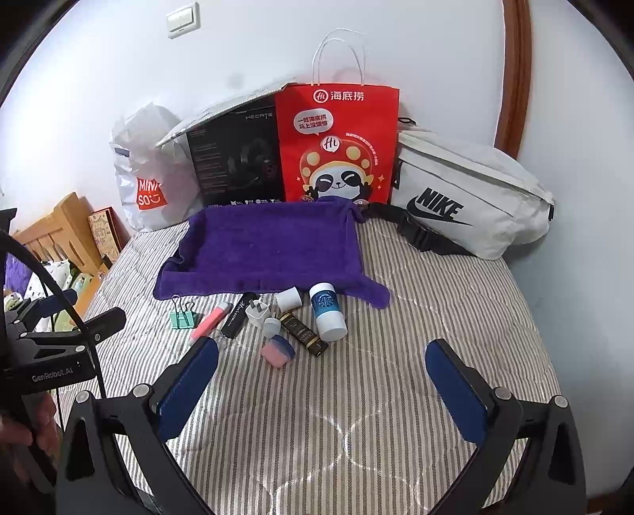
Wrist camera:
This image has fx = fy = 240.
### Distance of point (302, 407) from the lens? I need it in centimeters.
24.9 cm

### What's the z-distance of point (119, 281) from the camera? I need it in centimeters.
40.1 cm

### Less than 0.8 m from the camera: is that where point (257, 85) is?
yes

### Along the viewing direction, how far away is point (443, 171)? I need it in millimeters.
383 mm

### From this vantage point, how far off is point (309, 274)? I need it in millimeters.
347 mm

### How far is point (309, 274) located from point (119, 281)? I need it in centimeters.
43.5 cm

